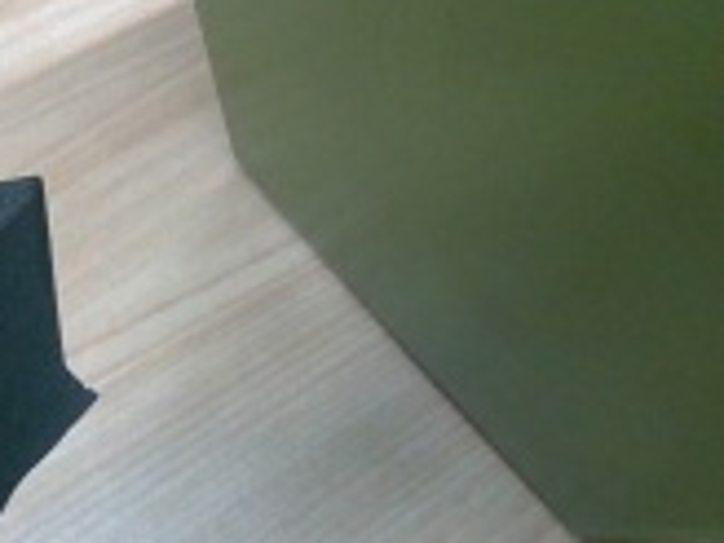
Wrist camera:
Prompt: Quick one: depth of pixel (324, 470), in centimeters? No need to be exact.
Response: I'd estimate 19 centimeters.

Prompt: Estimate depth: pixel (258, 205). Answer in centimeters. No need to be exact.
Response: Maybe 23 centimeters.

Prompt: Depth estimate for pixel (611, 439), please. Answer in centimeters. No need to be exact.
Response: Depth: 14 centimeters.

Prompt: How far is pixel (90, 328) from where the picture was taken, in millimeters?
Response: Pixel (90, 328) sits about 211 millimeters away.

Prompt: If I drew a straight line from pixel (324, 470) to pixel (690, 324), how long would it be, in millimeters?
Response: Estimated: 101 millimeters.

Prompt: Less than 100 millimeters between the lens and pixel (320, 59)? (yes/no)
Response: No.

